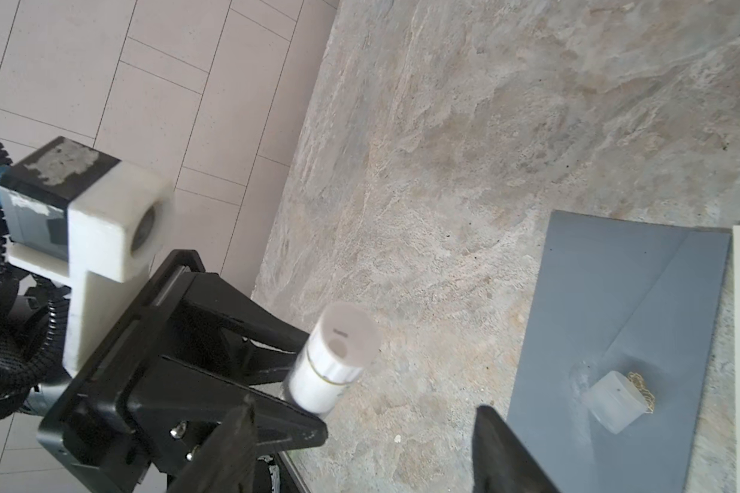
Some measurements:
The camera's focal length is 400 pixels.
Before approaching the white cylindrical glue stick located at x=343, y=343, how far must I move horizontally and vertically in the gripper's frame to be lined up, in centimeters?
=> left: 0.2, then down: 2.8
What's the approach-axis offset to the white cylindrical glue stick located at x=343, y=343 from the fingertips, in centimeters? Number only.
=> 5.4
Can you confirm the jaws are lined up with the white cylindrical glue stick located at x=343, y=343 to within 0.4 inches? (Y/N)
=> N
